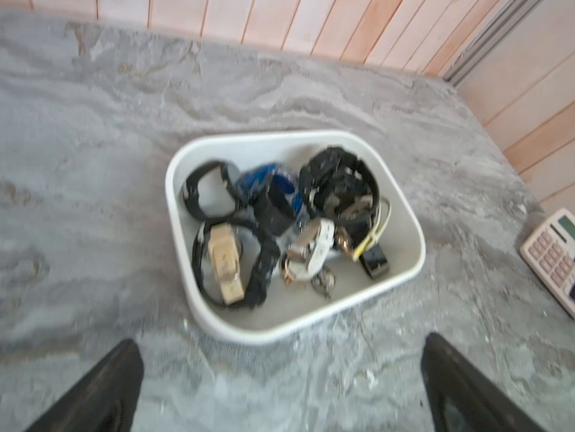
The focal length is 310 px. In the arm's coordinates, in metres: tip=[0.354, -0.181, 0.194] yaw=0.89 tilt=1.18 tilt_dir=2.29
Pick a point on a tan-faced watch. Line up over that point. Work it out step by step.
Tan-faced watch: pixel (224, 264)
Going straight down, the gripper lands at: (189, 401)
Error right in the image ≈ 0.003 m
Error up in the image ≈ 0.073 m
Image right, in the arm's axes = (cos(yaw), sin(yaw)) = (cos(0.89), sin(0.89)) = (0.629, 0.777)
Image up, in the arm's axes = (-sin(yaw), cos(yaw)) = (-0.777, 0.629)
Move = error right × image right + error up × image up = 0.003 × (0.629, 0.777) + 0.073 × (-0.777, 0.629) = (-0.055, 0.048) m
New position = tip + move = (0.354, -0.181) + (-0.055, 0.048) = (0.299, -0.133) m
Distance to move = √((-0.055)² + 0.048²) = 0.073 m
Lined up to begin with (within 0.02 m)? 0.073 ≥ 0.02, so no
